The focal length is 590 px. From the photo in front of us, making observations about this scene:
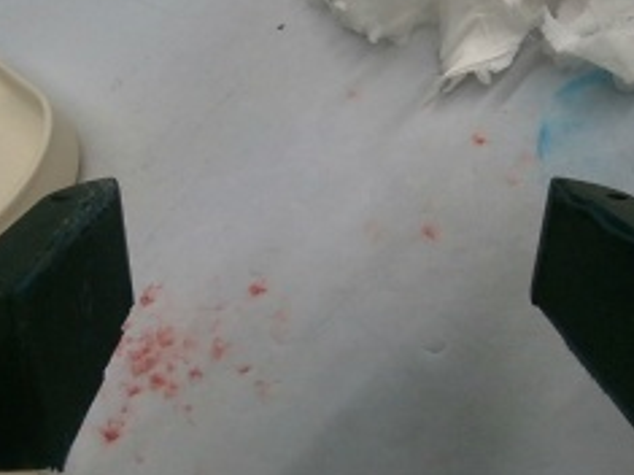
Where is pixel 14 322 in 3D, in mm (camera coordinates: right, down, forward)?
(-38, 11, 72)

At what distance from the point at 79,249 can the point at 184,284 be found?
69 mm

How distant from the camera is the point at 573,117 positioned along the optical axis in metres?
0.15

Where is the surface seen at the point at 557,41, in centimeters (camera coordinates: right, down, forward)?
(5.9, -4.9, 14.8)

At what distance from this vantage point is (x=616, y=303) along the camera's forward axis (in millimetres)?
84

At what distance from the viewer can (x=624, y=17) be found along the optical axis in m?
0.15

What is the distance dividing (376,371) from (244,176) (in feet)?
0.23

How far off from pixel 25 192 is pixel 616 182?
0.16 m

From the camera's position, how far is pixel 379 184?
0.510 feet

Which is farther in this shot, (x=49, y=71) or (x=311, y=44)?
(x=49, y=71)

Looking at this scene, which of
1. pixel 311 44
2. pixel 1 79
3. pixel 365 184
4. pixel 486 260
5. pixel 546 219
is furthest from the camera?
pixel 1 79

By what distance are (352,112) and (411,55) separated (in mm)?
25

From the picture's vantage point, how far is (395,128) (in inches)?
6.43

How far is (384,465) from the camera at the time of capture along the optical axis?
121 millimetres

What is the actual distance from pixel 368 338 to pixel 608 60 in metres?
0.09

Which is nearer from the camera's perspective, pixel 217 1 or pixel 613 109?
pixel 613 109

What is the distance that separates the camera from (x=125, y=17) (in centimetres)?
23.0

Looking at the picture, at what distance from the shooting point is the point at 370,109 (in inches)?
6.65

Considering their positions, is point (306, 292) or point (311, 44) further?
point (311, 44)

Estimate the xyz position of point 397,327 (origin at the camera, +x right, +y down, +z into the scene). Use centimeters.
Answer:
(1.8, 2.1, 13.5)

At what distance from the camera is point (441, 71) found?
0.17 meters

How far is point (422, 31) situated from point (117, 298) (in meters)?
0.12

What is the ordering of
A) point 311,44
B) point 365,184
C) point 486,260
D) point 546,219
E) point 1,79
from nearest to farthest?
point 546,219 < point 486,260 < point 365,184 < point 311,44 < point 1,79
